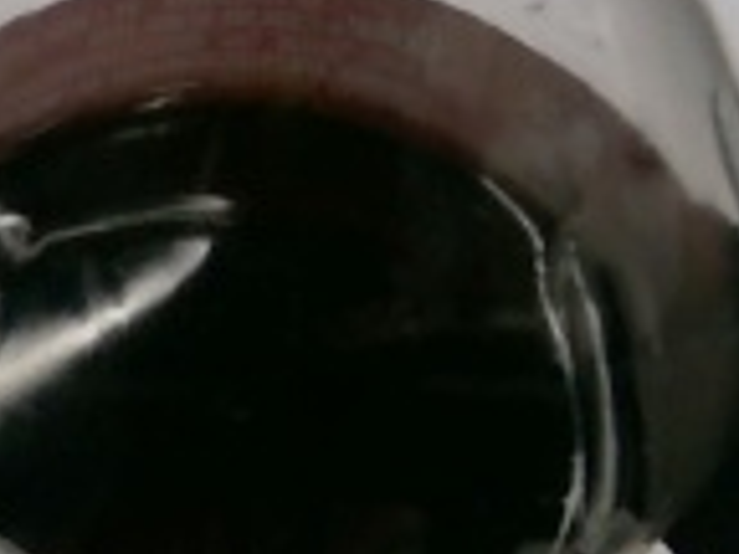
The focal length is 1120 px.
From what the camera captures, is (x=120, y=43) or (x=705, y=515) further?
(x=705, y=515)

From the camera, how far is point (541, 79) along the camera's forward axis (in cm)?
7.3

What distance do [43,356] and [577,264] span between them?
0.034 meters

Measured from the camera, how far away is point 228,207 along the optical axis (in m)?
0.068

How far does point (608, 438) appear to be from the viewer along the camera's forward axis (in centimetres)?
7.6

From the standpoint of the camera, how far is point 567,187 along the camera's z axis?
0.242 feet

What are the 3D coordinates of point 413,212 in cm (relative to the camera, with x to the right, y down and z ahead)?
(0.2, -0.4, 7.0)

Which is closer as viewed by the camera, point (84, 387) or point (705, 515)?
point (84, 387)

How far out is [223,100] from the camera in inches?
2.69

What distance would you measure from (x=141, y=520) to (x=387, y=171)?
26 mm

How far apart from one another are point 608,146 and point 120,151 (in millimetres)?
31

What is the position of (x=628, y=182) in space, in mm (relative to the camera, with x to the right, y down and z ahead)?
(16, -6, 77)

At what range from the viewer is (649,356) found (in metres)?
0.079

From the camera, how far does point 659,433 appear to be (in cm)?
8.0

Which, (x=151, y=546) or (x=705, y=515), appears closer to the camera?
(x=151, y=546)

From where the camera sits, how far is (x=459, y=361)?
0.070m

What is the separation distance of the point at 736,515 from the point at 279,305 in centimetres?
4.9

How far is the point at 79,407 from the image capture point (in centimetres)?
6.7

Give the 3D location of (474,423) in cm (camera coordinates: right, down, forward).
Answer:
(0.6, 0.9, 7.1)
